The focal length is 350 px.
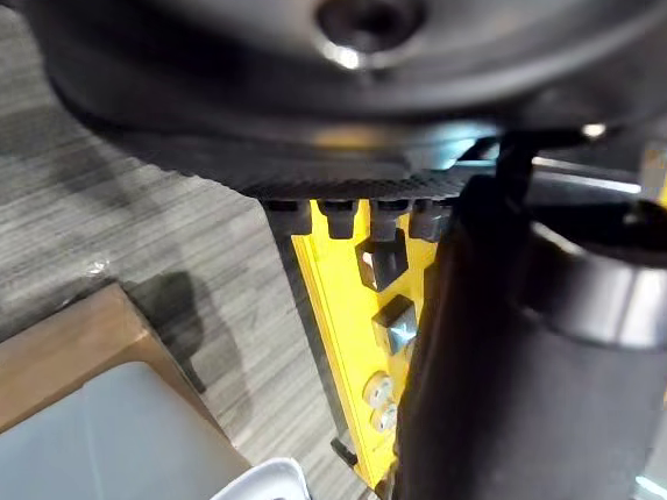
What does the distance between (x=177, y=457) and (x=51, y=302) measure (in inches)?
17.80

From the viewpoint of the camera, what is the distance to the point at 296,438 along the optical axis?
47.65 inches

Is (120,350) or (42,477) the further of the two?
(120,350)

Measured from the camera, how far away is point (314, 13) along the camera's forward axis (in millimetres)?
42

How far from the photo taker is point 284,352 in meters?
1.054

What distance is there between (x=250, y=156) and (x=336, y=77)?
0.77 inches

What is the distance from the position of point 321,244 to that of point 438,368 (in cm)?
64.4

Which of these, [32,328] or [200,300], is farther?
[200,300]

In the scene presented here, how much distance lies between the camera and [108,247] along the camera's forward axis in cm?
68.2

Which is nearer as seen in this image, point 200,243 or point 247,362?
point 200,243

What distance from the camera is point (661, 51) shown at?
1.58 inches

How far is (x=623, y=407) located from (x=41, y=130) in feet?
2.437

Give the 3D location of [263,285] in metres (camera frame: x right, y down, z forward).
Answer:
(-0.178, 0.098, 0.929)

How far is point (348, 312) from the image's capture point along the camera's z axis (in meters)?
0.816

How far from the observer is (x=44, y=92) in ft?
1.856

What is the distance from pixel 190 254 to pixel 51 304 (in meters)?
0.239

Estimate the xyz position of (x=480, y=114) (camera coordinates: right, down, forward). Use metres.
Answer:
(0.020, -0.018, 0.047)

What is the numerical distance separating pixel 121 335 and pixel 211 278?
275mm

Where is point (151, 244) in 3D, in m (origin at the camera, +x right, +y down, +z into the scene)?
(-0.353, -0.006, 0.729)

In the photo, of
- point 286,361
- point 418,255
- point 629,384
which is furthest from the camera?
point 286,361

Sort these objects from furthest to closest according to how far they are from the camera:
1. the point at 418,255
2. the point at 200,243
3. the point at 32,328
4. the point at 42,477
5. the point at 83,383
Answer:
the point at 418,255 > the point at 200,243 > the point at 32,328 > the point at 83,383 > the point at 42,477

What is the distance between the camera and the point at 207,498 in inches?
12.05

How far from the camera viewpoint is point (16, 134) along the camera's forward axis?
561mm
